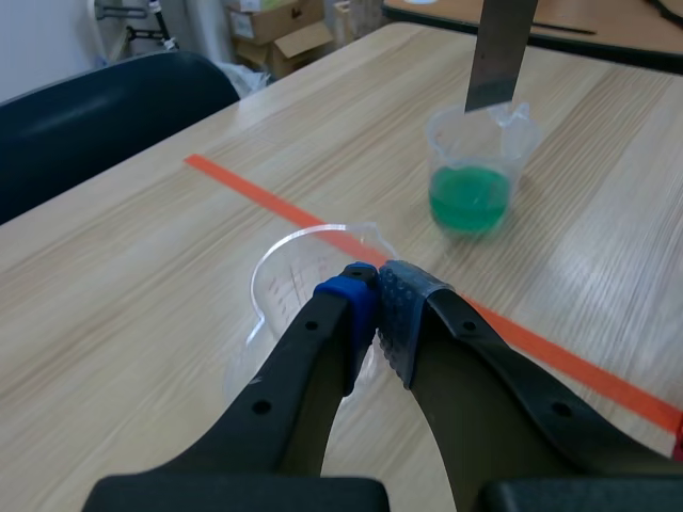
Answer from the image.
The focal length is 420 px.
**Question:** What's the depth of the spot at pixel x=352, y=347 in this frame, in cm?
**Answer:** ~9.6 centimetres

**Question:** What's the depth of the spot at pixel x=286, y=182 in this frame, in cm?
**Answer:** ~46.7 centimetres

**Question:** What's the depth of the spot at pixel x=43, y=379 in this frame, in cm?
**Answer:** ~31.3 centimetres

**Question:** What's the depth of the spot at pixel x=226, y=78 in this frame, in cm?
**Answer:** ~61.1 centimetres

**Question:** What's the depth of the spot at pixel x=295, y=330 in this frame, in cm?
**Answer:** ~7.9 centimetres

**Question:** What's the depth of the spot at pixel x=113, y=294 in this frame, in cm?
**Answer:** ~36.8 centimetres

